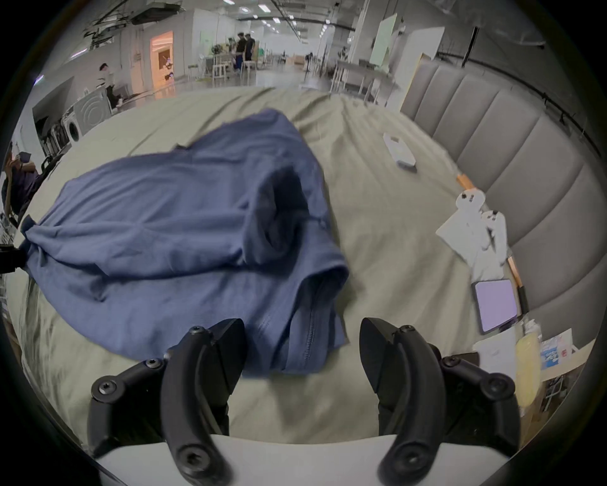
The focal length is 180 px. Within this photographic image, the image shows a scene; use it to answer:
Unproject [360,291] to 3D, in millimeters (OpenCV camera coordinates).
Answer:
(52, 44, 155)

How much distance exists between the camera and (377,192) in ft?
0.774

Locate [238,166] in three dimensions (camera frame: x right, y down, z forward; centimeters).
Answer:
(-8.8, -10.4, 21.7)

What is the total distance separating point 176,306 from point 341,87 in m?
5.066

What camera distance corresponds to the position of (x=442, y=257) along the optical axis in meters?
0.191

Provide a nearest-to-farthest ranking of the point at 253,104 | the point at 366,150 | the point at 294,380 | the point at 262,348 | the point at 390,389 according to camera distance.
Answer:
1. the point at 390,389
2. the point at 294,380
3. the point at 262,348
4. the point at 366,150
5. the point at 253,104

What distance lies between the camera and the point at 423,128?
1.676 ft

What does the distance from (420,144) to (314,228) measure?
1.596ft

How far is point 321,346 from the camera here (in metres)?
0.118

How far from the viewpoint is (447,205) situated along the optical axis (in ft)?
0.864

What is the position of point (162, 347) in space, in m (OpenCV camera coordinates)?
(-0.149, 0.109, 0.129)

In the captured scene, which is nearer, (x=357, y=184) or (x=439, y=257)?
(x=439, y=257)

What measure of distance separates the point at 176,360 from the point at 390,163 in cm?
38.9

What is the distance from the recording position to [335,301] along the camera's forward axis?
0.151 meters

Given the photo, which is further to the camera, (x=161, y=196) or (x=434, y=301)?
(x=161, y=196)

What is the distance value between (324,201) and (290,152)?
0.350 ft

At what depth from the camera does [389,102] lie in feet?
7.080

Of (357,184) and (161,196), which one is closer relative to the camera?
(161,196)

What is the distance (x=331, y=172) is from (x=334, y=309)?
18.5cm

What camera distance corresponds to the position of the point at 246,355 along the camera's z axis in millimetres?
136

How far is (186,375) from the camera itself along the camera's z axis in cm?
5.5

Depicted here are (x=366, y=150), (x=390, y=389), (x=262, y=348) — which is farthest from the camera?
(x=366, y=150)

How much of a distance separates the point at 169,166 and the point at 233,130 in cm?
12.4
